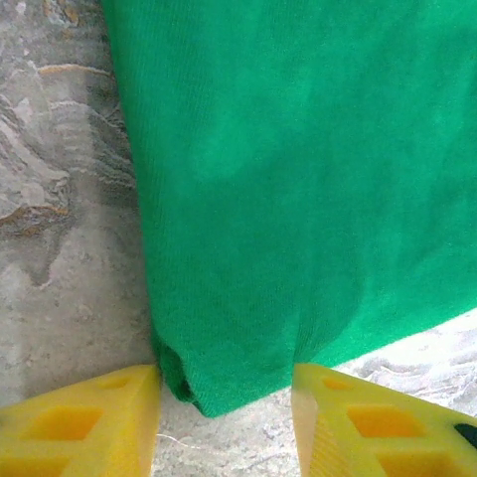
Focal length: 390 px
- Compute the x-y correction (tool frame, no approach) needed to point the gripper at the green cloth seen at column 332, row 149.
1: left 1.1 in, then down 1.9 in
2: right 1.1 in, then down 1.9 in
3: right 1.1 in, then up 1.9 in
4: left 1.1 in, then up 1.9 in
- 3
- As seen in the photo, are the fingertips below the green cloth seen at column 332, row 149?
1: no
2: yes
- 2
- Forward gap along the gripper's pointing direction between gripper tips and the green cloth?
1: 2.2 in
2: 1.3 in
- 2
